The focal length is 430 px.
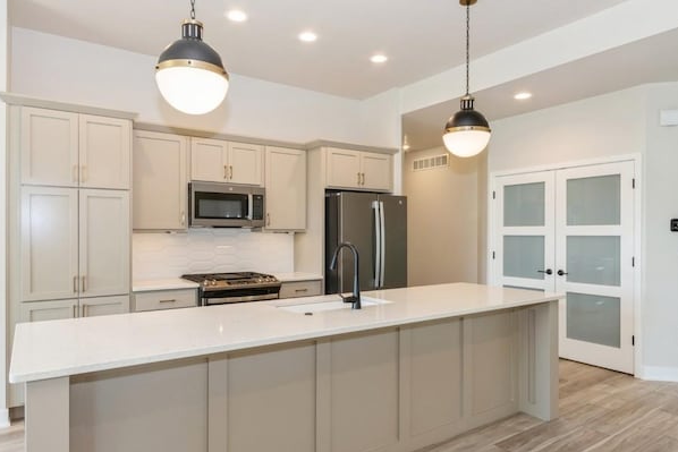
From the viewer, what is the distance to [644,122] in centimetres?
409

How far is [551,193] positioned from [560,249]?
633 millimetres

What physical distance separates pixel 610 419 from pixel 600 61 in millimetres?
2747

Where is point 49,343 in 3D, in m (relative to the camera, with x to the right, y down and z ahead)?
(-1.14, 0.47, 1.69)

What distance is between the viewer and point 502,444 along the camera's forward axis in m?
2.79

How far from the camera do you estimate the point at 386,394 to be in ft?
8.38

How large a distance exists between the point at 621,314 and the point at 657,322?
28cm

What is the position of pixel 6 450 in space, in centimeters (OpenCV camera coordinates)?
(-208, 140, 267)

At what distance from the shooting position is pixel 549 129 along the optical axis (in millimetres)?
4853

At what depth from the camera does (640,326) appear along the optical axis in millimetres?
4126

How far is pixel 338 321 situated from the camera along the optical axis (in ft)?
7.15

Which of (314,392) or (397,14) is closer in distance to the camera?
(314,392)

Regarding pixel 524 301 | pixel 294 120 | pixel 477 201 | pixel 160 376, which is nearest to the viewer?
pixel 160 376

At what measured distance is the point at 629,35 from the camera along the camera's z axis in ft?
10.2

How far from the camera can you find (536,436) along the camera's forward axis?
2914 mm

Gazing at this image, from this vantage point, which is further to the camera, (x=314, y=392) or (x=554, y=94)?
(x=554, y=94)

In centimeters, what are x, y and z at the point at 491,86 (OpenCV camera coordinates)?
(143, -131, 406)

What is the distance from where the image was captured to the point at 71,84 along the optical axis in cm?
377

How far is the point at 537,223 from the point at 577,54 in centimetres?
209

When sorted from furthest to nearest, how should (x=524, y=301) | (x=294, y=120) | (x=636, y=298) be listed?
(x=294, y=120)
(x=636, y=298)
(x=524, y=301)

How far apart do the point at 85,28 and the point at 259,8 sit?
155cm

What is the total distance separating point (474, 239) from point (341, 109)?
2651 mm

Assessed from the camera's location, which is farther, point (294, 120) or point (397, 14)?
point (294, 120)
